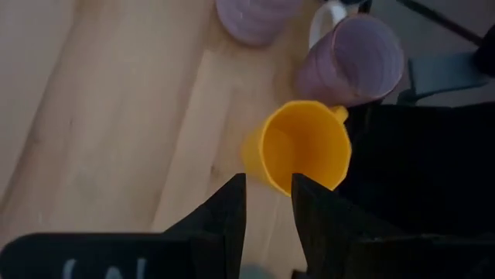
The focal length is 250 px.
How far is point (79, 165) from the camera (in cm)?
25.6
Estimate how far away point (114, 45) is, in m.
0.273
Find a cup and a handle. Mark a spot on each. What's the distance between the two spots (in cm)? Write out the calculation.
Cup: at (341, 81), depth: about 23.7 cm
Handle: at (339, 14), depth: about 25.9 cm
Offset in the image plane: about 7.6 cm
Depth offset = 25.9 - 23.7 = 2.2 cm
Total distance = sqrt(offset in the image plane^2 + depth offset^2) = sqrt(7.6^2 + 2.2^2) = 7.9 cm
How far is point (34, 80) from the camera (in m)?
0.249
